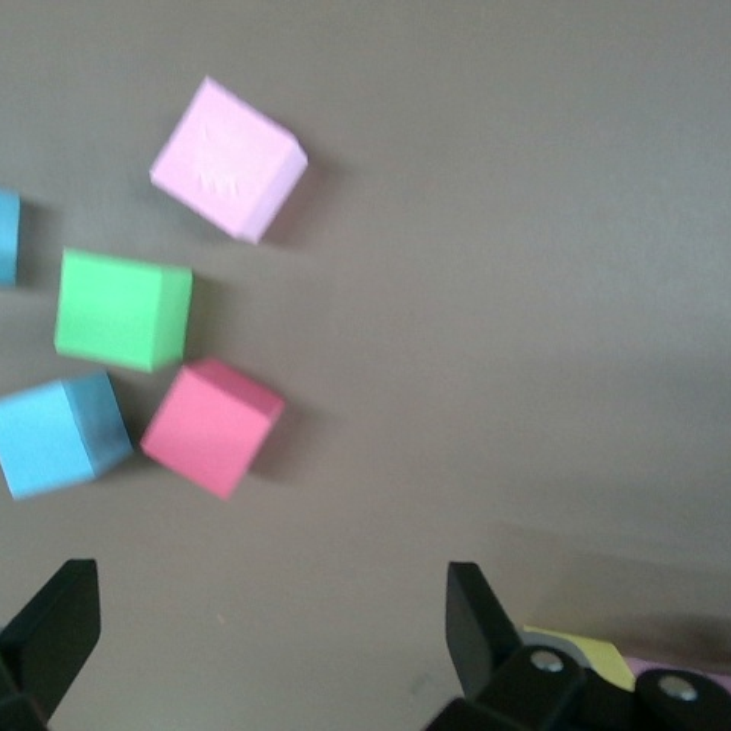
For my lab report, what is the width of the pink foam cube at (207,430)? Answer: around 0.063 m
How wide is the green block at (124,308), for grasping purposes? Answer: around 0.080 m
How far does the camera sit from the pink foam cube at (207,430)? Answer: around 0.355 m
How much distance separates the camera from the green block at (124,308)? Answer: around 0.349 m
